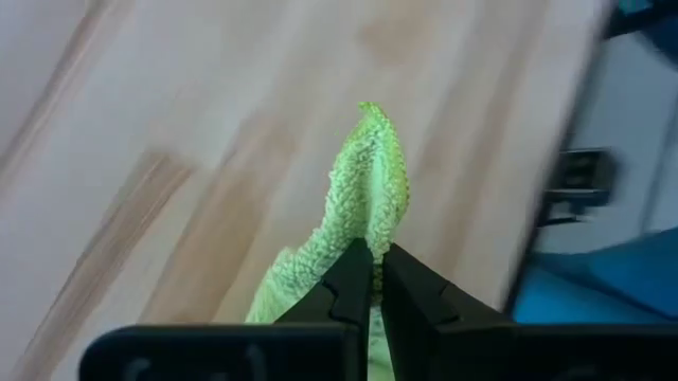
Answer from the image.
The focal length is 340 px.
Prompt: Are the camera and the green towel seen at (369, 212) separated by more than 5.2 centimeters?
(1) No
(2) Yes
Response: 2

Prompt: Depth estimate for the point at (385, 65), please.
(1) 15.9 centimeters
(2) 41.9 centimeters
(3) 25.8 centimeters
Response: 3

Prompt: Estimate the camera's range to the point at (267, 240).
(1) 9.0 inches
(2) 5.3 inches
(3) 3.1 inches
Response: 1

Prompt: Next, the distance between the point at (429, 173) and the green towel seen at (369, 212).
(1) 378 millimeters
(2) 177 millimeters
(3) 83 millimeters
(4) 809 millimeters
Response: 2

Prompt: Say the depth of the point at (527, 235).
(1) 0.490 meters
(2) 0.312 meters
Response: 2

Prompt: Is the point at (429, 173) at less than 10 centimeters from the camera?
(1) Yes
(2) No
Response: 2

